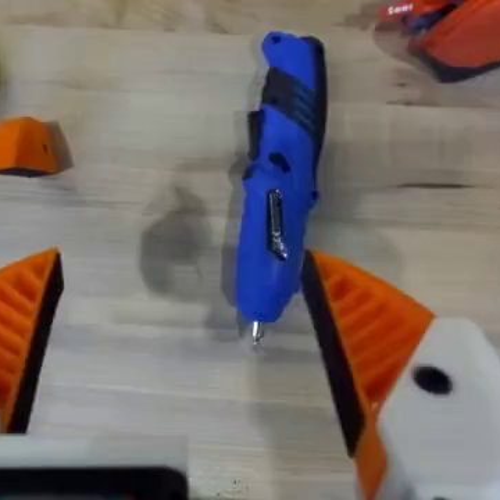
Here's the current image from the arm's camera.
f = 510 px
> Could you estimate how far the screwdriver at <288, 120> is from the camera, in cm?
roughly 34.6 cm
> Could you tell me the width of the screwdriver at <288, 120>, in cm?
roughly 5.1 cm
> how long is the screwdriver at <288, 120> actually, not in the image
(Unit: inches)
roughly 7.8 in
